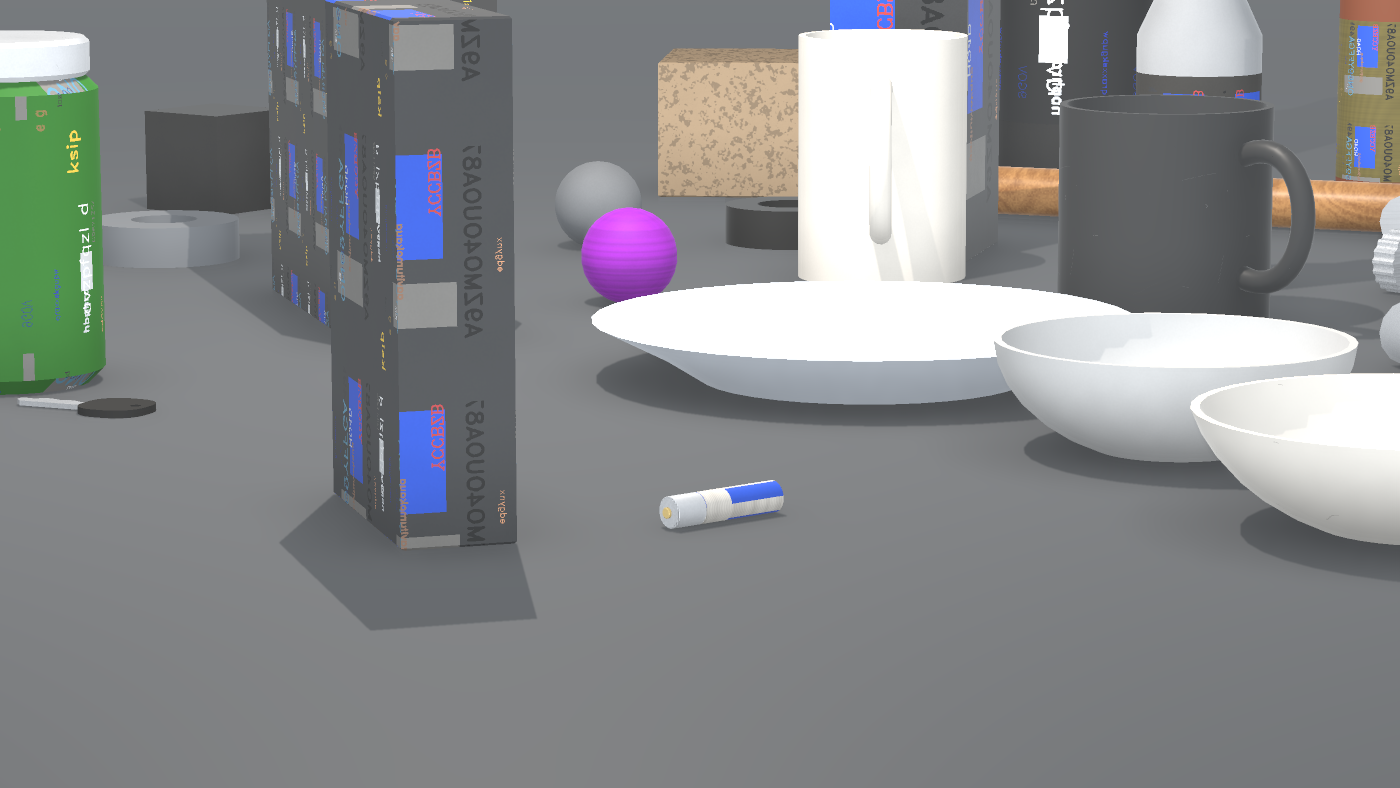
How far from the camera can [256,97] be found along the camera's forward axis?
2737mm

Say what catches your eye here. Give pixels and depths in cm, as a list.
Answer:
- bowl [1153,395]: 133.3 cm
- key [97,406]: 146.9 cm

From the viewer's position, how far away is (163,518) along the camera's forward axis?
1.275 meters

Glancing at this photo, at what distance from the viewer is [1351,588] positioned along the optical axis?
1169mm

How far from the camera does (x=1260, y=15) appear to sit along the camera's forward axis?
11.496 ft

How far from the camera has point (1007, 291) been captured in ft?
5.338

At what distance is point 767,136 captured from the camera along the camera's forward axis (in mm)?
2140

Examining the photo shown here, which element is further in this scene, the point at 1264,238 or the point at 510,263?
the point at 1264,238

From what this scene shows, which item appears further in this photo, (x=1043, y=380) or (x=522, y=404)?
(x=522, y=404)

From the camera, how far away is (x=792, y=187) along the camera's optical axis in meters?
2.144

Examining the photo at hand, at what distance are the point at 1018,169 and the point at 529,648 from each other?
3.290 ft

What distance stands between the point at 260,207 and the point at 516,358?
1.728ft

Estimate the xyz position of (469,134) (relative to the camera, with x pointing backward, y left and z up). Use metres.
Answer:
(-1.209, 0.071, 0.080)

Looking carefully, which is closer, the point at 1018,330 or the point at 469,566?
the point at 469,566

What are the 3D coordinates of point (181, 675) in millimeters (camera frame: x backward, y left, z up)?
(-1063, 140, -76)

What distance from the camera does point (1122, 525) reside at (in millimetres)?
1262

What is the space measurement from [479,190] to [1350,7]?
3.189 ft

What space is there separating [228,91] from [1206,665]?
70.75 inches
